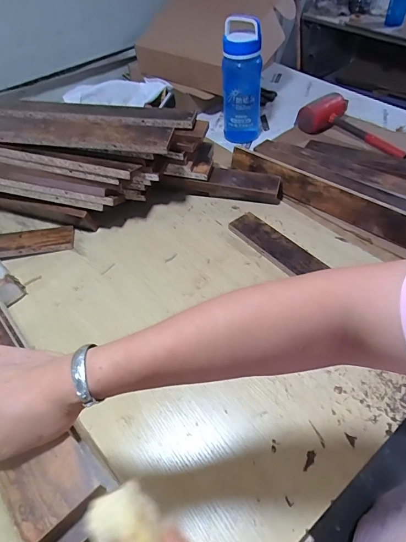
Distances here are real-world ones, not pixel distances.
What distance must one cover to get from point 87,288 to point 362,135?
2.724 ft

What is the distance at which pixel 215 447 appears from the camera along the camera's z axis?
0.476m

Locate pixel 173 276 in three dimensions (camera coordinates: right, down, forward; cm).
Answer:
(-5.7, 1.1, 68.2)

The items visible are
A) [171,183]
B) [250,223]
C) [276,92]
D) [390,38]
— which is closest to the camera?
[250,223]

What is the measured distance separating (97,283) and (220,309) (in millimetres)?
465

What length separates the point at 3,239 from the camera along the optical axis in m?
0.749

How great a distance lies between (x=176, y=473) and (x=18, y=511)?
23.9 centimetres

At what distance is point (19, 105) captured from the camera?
2.634 feet

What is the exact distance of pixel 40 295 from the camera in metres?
0.679

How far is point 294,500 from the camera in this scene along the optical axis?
431 mm

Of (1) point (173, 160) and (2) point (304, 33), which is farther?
(2) point (304, 33)

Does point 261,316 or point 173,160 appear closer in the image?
point 261,316

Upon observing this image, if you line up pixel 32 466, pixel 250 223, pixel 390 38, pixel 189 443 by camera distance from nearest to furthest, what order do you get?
pixel 32 466
pixel 189 443
pixel 250 223
pixel 390 38

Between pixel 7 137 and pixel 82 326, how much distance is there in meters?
0.430

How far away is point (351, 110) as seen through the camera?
1.183m

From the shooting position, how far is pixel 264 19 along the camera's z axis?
3.818 ft

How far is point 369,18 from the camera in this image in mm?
1685

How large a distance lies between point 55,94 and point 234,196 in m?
0.909

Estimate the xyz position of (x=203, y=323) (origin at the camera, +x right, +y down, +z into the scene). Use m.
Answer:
(0.000, 0.040, 0.270)

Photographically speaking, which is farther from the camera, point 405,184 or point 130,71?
point 130,71

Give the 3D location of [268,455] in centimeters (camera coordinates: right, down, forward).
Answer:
(8.6, 24.4, 46.7)

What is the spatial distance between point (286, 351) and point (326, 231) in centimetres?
54.3

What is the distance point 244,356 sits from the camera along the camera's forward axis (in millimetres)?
263
